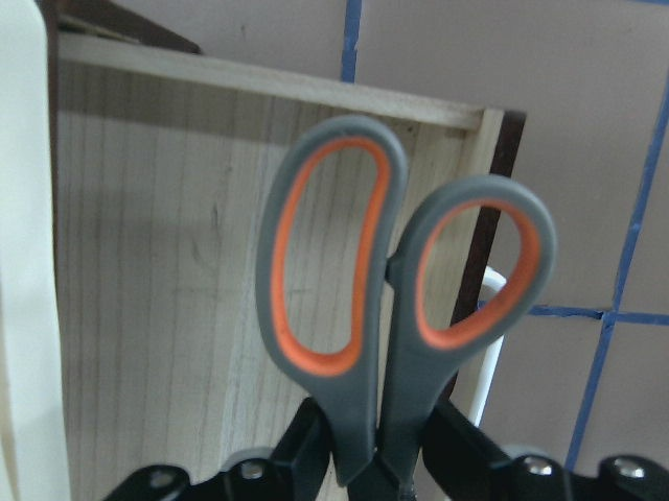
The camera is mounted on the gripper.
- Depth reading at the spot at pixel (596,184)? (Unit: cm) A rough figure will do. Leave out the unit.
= 37
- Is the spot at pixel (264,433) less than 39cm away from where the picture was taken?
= Yes.
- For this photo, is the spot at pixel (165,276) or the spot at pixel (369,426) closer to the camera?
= spot at pixel (369,426)
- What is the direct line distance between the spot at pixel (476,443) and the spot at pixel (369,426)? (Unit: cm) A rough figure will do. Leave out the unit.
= 3
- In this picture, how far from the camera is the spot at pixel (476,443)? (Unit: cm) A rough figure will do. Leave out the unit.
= 12
